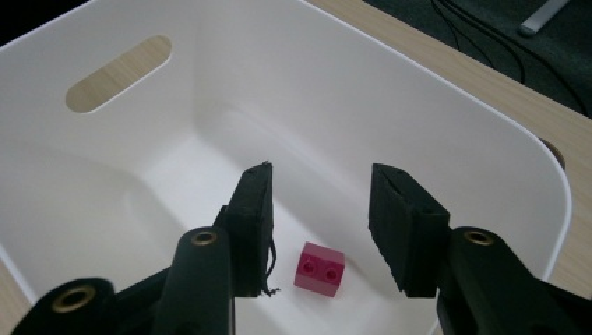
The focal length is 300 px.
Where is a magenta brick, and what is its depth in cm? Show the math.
Position in the image: (320, 268)
Opposite edges: (299, 263), (341, 276)
Apparent size = sqrt((341 - 299)^2 + (276 - 263)^2) = 44 px
Physical size: about 3.2 cm
Distance from the camera = focal length * physical size / apparent size = 300 * 3.2 / 44 = 21.8 cm
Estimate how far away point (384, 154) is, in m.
0.216
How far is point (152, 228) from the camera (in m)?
0.259
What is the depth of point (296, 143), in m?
0.290
